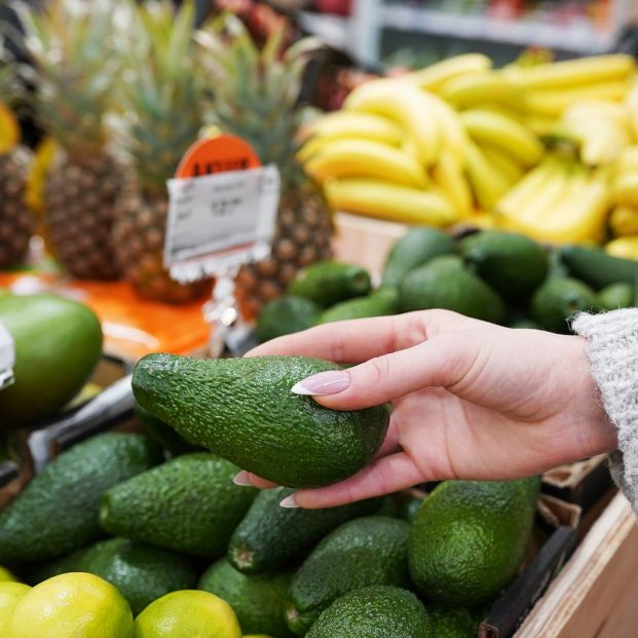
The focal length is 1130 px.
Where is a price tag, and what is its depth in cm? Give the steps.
Position in the image: (220, 210)
Endpoints: (191, 280), (245, 143)
Size in the image = √((245 - 191)² + (280 - 143)²) = 147 px
Physical size ≈ 12.9 cm
Distance = focal length · physical size / size in the image = 1130 · 12.9 / 147 = 99.2 cm
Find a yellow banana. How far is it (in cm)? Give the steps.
Position in the image: (389, 201)
Endpoints: (325, 190), (457, 215)
Size in the image = √((457 - 325)² + (215 - 190)²) = 134 px
Physical size ≈ 16.2 cm
Distance = focal length · physical size / size in the image = 1130 · 16.2 / 134 = 136.6 cm
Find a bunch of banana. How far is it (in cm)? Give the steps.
Position in the image: (558, 202)
Endpoints: (497, 211), (608, 195)
Size in the image = √((608 - 497)² + (211 - 195)²) = 112 px
Physical size ≈ 13.3 cm
Distance = focal length · physical size / size in the image = 1130 · 13.3 / 112 = 134.2 cm
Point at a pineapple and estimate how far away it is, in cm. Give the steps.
Position in the image: (274, 141)
Endpoints: (235, 17), (287, 287)
Size in the image = √((287 - 235)² + (287 - 17)²) = 275 px
Physical size ≈ 27.4 cm
Distance = focal length · physical size / size in the image = 1130 · 27.4 / 275 = 112.6 cm
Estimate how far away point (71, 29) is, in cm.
122.6
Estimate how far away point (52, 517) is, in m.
0.813
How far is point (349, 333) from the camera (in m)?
0.794
